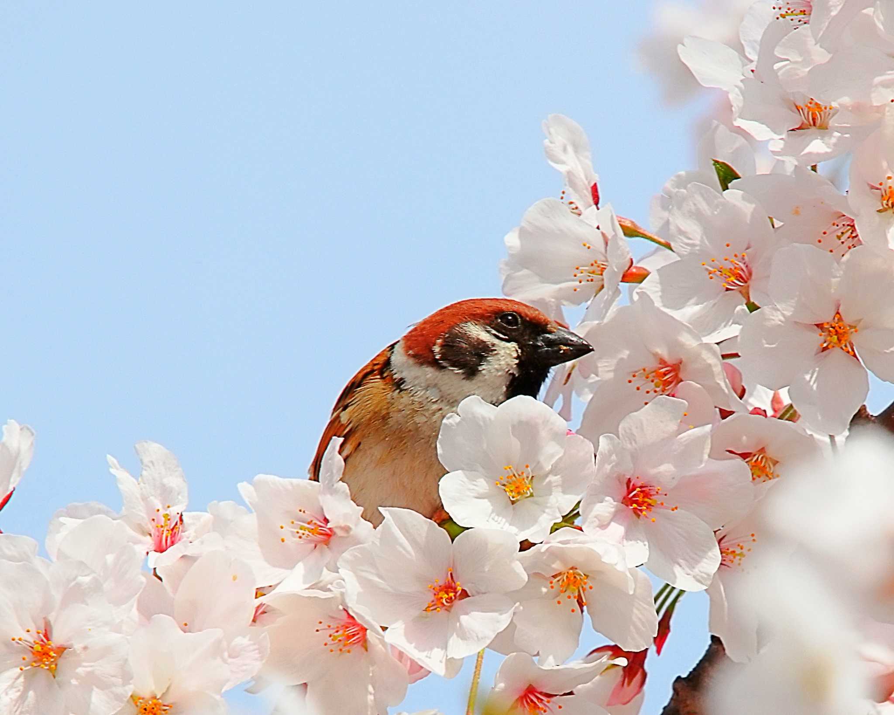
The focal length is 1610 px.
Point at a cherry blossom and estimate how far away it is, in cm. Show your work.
Location: (664, 494)
Opposite edges: (634, 412), (700, 589)
Size in pixels = √((700 - 634)² + (589 - 412)²) = 189 px
Actual size ≈ 3.2 cm
Depth = focal length · actual size / size in pixels = 1610 · 3.2 / 189 = 27.3 cm
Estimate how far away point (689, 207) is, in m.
0.291
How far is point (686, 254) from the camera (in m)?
0.292
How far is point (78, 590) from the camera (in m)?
0.267
